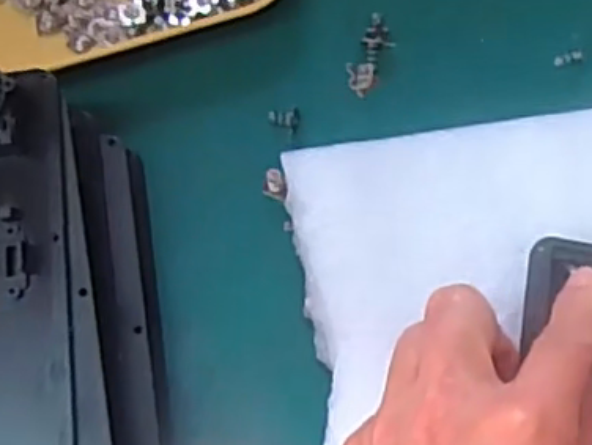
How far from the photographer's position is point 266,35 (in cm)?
36.9

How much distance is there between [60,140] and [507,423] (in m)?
0.17

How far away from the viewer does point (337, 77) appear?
36.5cm

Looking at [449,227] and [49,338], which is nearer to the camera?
[49,338]

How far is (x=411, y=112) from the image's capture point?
0.36m

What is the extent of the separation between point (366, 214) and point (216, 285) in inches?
2.41

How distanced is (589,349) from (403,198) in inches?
3.72

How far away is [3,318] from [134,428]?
0.182ft

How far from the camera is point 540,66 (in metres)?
0.36

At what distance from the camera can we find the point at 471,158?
1.124 feet

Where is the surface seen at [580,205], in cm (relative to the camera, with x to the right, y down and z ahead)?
(10.5, -0.6, 33.6)

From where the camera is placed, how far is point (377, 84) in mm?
366

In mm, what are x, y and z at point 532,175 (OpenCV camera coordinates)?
(88, -18, 340)

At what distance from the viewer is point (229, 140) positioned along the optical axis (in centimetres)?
35.4

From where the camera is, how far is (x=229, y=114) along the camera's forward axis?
1.169 feet

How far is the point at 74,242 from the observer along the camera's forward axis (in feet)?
1.01

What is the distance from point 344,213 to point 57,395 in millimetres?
118

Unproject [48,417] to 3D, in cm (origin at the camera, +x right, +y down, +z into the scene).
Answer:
(-7.6, 6.0, 28.8)

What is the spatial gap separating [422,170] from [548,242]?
2.11 inches
